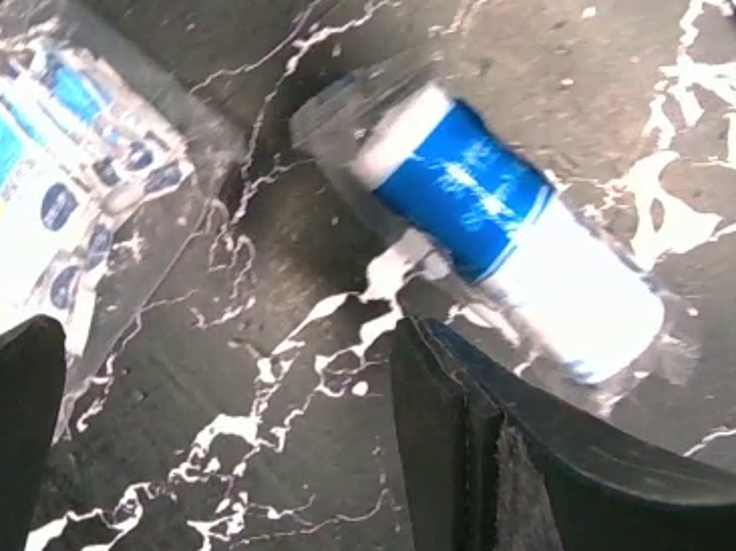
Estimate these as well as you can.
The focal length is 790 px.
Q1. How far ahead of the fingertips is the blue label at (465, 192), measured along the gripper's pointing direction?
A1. 0.042 meters ahead.

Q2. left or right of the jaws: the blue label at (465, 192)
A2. I'm going with right.

